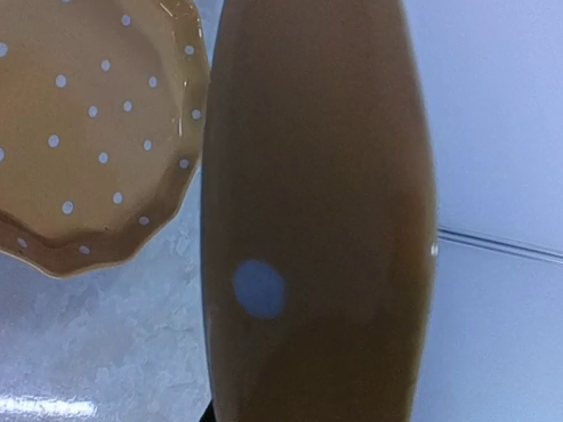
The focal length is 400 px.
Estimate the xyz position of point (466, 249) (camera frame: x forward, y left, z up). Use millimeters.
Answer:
(1012, -499, -108)

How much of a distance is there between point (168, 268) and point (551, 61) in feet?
1.446

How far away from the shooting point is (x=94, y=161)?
8.25 inches

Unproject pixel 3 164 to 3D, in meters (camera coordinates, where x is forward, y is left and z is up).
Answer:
(0.162, 0.134, 0.020)

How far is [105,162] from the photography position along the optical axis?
0.217m

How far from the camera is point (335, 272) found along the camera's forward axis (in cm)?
5.5

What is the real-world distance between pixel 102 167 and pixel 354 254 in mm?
200

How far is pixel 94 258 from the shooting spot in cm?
21.3

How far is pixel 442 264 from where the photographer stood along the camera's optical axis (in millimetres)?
1025

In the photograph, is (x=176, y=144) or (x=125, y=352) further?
(x=125, y=352)

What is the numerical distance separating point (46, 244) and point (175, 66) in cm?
13.4

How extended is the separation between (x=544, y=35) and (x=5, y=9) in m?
0.442

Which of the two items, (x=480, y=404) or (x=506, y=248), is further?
(x=506, y=248)

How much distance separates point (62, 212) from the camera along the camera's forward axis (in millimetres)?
198

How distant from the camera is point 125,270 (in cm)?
28.8

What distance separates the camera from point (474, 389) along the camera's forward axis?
0.867 m

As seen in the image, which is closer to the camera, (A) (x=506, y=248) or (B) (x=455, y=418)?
(B) (x=455, y=418)

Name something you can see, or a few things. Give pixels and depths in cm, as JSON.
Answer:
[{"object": "held plate", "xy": [319, 212], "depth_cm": 5.5}]
